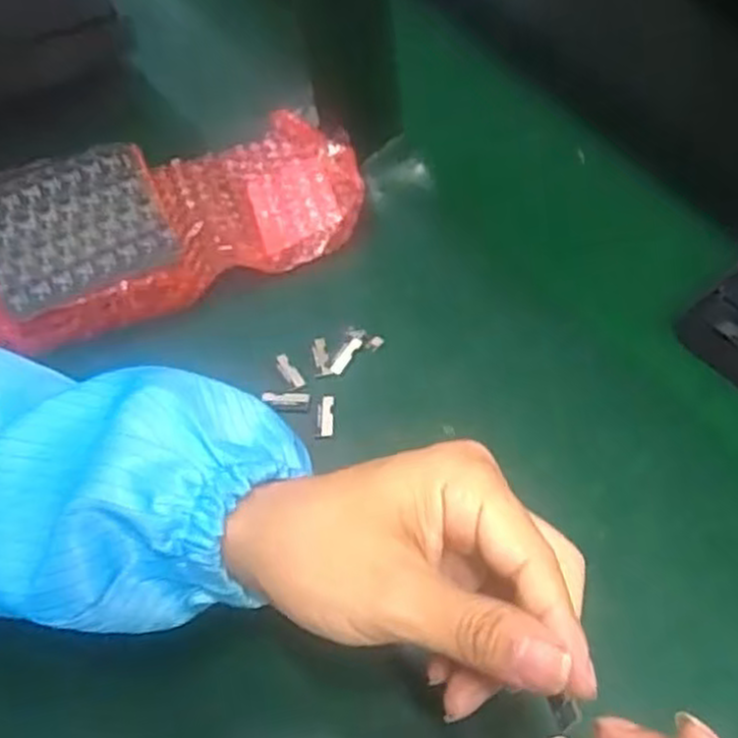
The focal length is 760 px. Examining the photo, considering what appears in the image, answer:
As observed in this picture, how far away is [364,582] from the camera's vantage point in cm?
21.2

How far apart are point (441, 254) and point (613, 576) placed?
22.4cm

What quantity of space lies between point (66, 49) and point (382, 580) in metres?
0.442

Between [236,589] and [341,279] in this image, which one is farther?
[341,279]

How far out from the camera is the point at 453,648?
20.5 cm

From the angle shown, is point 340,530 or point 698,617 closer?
point 340,530

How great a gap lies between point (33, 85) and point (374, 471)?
41.2 centimetres

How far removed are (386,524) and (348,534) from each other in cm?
1.2

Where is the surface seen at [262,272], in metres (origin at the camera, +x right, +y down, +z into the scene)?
(-0.057, -0.052, 0.473)

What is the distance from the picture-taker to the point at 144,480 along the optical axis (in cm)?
24.2

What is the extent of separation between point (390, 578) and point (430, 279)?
27.3 centimetres

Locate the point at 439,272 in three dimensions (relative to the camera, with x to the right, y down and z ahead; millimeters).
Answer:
(45, -54, 463)

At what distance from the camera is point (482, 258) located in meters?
0.465

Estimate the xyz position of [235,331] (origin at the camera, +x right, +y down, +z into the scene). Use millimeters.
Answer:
(-69, -17, 445)

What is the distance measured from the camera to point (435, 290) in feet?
1.496

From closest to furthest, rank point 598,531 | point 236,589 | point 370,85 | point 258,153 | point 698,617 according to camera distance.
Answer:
point 236,589 < point 698,617 < point 598,531 < point 258,153 < point 370,85

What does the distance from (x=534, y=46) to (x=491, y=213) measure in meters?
0.338

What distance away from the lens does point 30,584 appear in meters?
0.246

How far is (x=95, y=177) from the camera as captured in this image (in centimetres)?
50.4

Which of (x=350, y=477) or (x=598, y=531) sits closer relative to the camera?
(x=350, y=477)

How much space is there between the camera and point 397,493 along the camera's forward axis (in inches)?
8.97

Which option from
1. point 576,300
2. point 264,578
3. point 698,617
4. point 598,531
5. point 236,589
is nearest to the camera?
point 264,578

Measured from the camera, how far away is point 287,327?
1.469 feet
